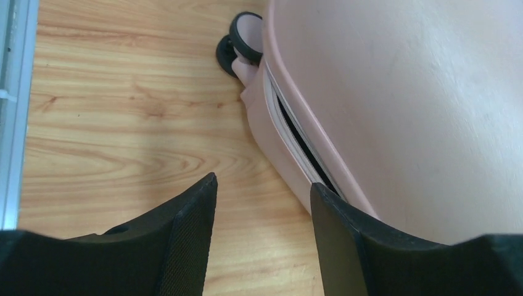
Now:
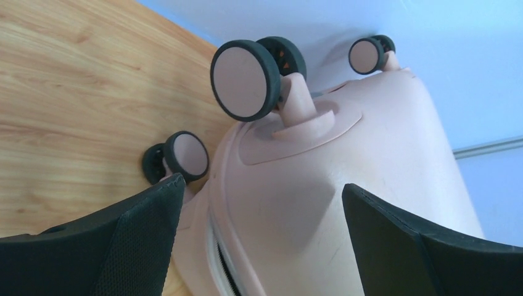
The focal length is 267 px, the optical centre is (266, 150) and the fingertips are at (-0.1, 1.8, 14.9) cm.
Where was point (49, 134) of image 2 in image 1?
[139, 37]
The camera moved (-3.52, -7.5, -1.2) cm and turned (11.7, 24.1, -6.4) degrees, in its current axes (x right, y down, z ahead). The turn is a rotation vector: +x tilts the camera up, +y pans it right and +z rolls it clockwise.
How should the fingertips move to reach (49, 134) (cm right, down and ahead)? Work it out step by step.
Match in image 1: (139, 37)
Lens distortion: small
Corrected for the turn = (139, 37) rotated by (-11.7, -24.1, 6.4) degrees = (-8, 46)
Disparity in y = 46 - 134 = -88 px
Pixels from centre = 46 - 150 = -104 px
Depth = (focal length × move down - pixels from centre × move ahead) / disparity = (267 × (-7.5) - (-104) × (-1.2)) / (-88) = (-2002.5 - 124.8) / (-88) = -2127.3 / (-88) = 24.2 cm
Right of the camera ≈ -20.0 cm
Down from the camera ≈ -1.5 cm
Offset = (right, down, depth) - fingertips = (-20.0, -1.5, 24.2) - (-0.1, 1.8, 14.9) = (-19.9, -3.3, 9.3) cm
Would the fingertips close on that exact spot? no
